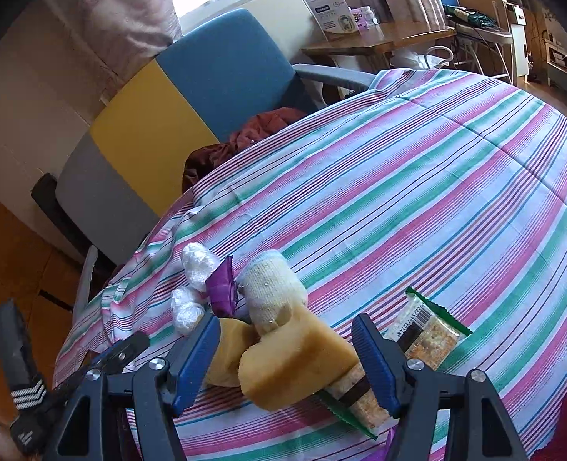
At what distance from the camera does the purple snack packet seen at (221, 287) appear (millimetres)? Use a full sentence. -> From the lens, the purple snack packet seen at (221, 287) is about 215 millimetres away.
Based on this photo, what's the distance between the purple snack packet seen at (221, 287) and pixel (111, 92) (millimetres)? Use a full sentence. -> The direct distance between the purple snack packet seen at (221, 287) and pixel (111, 92) works out to 1067 millimetres.
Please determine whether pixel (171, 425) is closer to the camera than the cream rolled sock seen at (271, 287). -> Yes
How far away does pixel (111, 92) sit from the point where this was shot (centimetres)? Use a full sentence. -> Seen from the camera, pixel (111, 92) lies at a depth of 68.8 centimetres.
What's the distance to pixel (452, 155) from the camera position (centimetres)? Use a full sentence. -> Pixel (452, 155) sits 22.5 centimetres from the camera.
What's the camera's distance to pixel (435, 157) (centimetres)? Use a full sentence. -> Looking through the camera, pixel (435, 157) is about 23.6 centimetres away.
